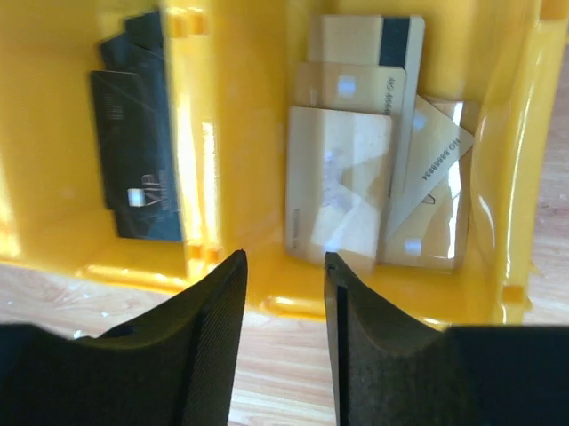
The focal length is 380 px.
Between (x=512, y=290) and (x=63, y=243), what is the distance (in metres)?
0.228

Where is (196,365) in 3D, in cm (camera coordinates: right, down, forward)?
(-1.8, 3.2, 8.0)

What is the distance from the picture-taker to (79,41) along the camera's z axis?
219 mm

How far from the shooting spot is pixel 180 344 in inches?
2.75

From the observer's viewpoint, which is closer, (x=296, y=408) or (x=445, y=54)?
(x=445, y=54)

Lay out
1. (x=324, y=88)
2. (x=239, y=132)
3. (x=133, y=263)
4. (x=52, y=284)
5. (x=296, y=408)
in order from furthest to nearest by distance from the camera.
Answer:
(x=52, y=284) > (x=296, y=408) > (x=133, y=263) > (x=324, y=88) > (x=239, y=132)

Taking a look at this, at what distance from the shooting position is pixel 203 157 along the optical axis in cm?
14.9

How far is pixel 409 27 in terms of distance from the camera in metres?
0.170

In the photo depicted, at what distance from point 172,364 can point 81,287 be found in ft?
0.951

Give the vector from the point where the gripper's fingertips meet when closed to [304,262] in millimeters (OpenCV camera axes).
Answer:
(11, 9, 68)

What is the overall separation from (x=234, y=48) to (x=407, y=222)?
120 mm

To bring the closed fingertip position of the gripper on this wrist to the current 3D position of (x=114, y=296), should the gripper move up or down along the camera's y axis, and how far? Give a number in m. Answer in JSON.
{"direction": "down", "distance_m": 0.047}

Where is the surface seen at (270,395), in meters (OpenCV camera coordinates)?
(-0.010, 0.132, 0.278)

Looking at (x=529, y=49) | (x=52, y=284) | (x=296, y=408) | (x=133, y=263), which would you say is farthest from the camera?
(x=52, y=284)

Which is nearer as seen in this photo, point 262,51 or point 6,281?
point 262,51

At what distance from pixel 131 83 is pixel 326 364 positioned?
0.212 m

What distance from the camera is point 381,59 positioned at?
0.179m

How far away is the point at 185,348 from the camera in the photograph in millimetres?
73

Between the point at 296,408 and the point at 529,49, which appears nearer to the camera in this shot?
the point at 529,49

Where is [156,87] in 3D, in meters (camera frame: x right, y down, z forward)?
(-0.072, -0.071, 0.218)

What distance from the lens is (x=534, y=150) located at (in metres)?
0.112

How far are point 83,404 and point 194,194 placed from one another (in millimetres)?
115

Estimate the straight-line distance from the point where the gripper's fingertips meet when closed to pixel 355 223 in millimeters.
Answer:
70

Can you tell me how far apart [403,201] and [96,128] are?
0.185 meters

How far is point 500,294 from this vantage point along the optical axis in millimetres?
127

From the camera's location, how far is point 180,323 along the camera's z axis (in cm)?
8.0

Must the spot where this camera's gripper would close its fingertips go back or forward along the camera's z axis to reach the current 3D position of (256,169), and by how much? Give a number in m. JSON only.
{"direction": "forward", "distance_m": 0.028}
